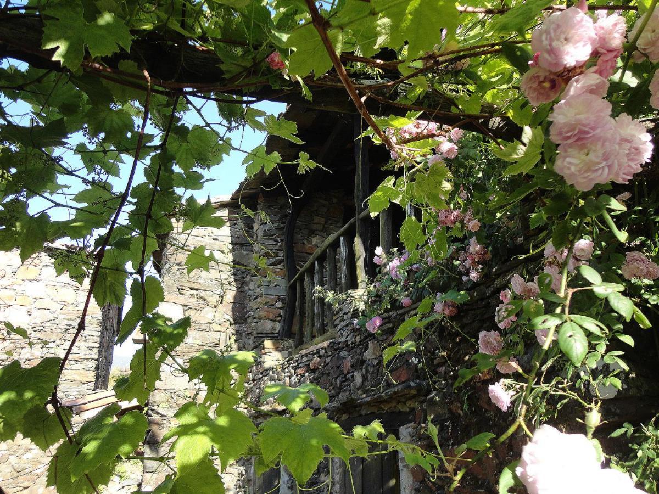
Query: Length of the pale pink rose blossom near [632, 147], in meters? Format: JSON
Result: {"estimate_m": 0.069}
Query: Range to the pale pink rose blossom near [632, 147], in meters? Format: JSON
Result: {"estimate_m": 0.754}
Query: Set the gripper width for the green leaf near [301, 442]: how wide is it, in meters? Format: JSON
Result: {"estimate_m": 0.108}
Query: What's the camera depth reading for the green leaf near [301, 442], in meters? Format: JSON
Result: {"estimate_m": 0.837}
